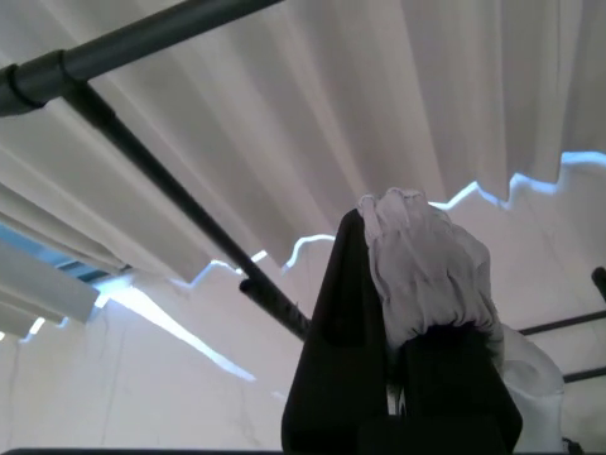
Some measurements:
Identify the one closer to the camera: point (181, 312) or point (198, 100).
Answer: Point (198, 100)
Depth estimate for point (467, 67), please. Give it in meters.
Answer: 1.03 m
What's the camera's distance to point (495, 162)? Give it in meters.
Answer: 1.26 m
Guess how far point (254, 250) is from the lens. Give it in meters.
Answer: 1.61 m
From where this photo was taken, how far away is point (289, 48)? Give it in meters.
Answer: 0.98 m
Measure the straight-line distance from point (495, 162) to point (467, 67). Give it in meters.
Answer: 0.36 m
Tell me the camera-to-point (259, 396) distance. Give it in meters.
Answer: 1.34 m
